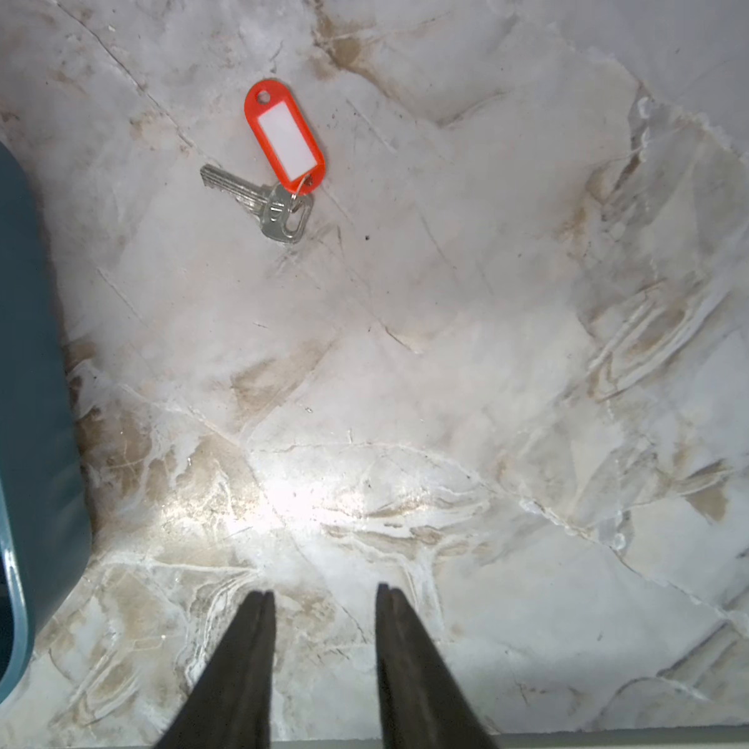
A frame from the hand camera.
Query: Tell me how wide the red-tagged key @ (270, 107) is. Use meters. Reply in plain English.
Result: The estimated width of the red-tagged key @ (270, 107) is 0.022m.
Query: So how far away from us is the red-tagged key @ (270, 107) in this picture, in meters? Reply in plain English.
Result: The red-tagged key @ (270, 107) appears at a camera distance of 0.186m.
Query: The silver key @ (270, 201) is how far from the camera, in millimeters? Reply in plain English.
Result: In this image, the depth of the silver key @ (270, 201) is roughly 194mm.
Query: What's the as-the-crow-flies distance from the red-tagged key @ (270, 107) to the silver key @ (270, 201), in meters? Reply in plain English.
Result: The distance of the red-tagged key @ (270, 107) from the silver key @ (270, 201) is about 0.037m.
